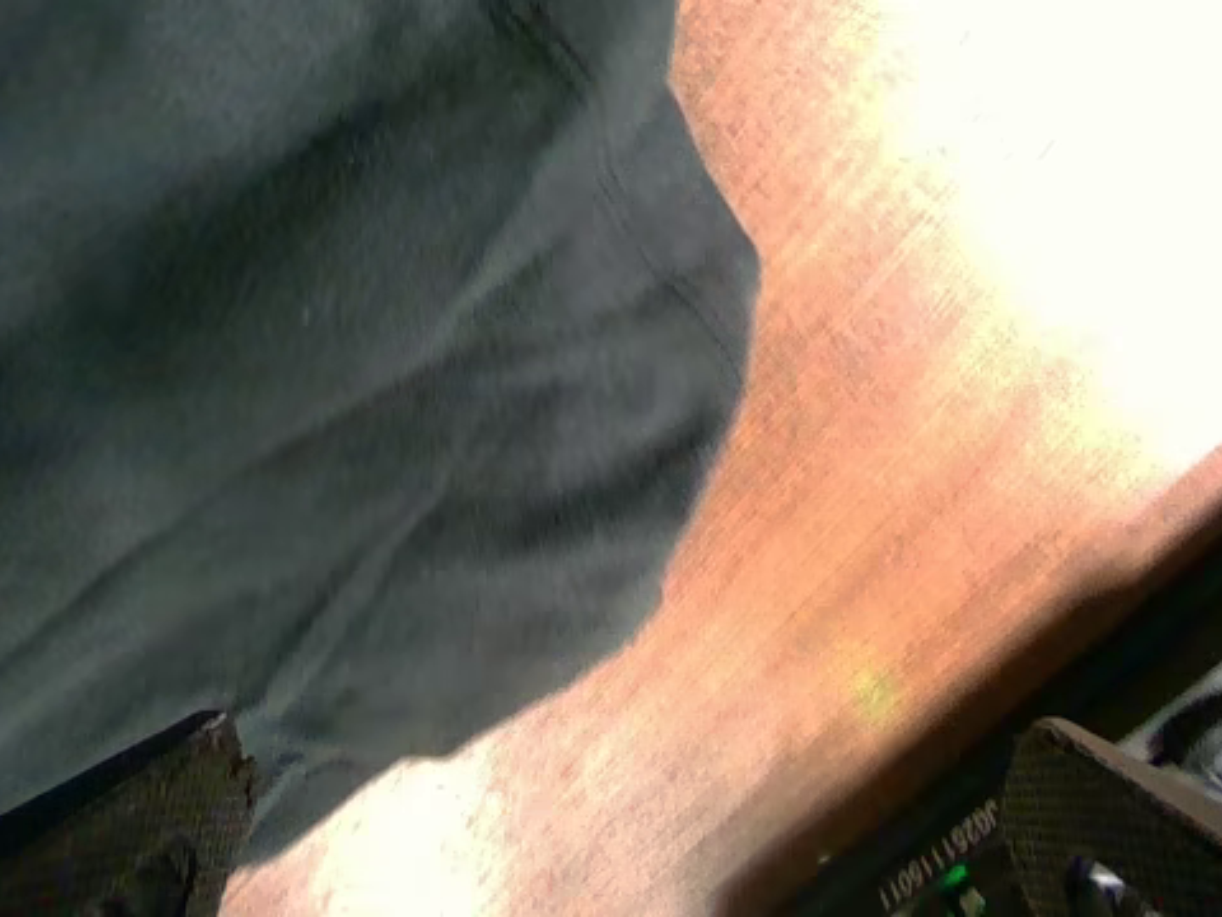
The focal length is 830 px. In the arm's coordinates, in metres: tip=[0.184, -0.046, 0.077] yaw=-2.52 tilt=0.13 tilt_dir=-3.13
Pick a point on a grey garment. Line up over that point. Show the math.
Grey garment: pixel (291, 268)
Spot straight below the gripper: (591, 478)
Offset right in the image ≈ -0.047 m
Offset up in the image ≈ 0.039 m
Image right, in the arm's axes = (cos(yaw), sin(yaw)) = (cos(-2.52), sin(-2.52)) = (-0.813, -0.582)
Image up, in the arm's axes = (-sin(yaw), cos(yaw)) = (0.582, -0.813)
Move = offset right × image right + offset up × image up = -0.047 × (-0.813, -0.582) + 0.039 × (0.582, -0.813) = (0.061, -0.004) m
Target = tip + move = (0.184, -0.046) + (0.061, -0.004) = (0.245, -0.050) m
Length of the move = √(0.061² + (-0.004)²) = 0.061 m
Lined up to begin with (within 0.02 m)? 0.061 ≥ 0.02, so no
